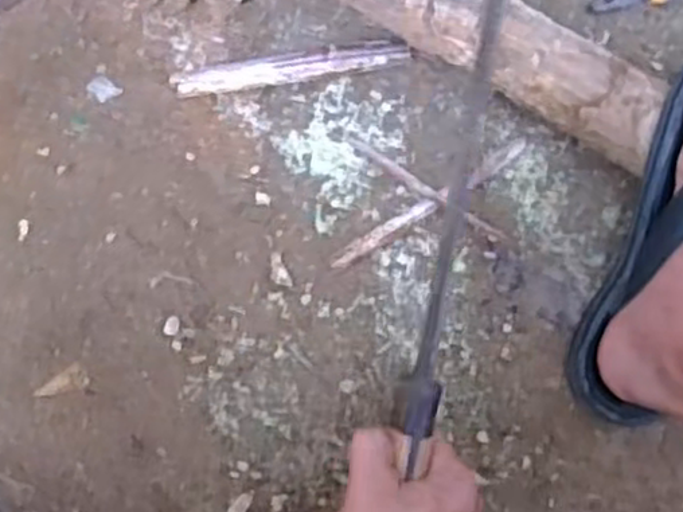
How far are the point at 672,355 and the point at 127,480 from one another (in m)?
0.396

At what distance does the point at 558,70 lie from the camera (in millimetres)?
630

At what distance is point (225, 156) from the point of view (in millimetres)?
701

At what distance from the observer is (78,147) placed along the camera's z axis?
70.1 centimetres

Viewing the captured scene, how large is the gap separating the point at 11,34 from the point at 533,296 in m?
0.429

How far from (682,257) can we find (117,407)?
0.413 metres

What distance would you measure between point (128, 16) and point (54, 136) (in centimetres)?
10.2

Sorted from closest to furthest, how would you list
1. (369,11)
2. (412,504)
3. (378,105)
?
1. (412,504)
2. (369,11)
3. (378,105)

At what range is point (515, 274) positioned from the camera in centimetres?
70.7

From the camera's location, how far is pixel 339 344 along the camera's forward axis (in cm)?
71.0

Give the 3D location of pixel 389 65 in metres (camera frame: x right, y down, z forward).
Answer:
(0.035, -0.141, 0.683)

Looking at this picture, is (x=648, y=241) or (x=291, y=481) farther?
(x=291, y=481)

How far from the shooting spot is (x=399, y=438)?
1.749 ft

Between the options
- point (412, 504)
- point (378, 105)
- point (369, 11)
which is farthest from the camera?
point (378, 105)

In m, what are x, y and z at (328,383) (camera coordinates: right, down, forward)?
(-0.008, 0.095, 0.710)

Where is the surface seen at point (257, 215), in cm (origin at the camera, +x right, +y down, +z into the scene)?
(-6.1, -3.0, 70.3)

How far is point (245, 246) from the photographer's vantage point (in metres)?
0.703

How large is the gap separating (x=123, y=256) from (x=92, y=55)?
148 millimetres

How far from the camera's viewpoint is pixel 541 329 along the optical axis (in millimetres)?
704

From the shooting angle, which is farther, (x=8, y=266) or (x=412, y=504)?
(x=8, y=266)

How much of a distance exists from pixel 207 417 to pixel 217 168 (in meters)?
0.183

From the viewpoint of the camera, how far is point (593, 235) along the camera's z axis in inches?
27.73
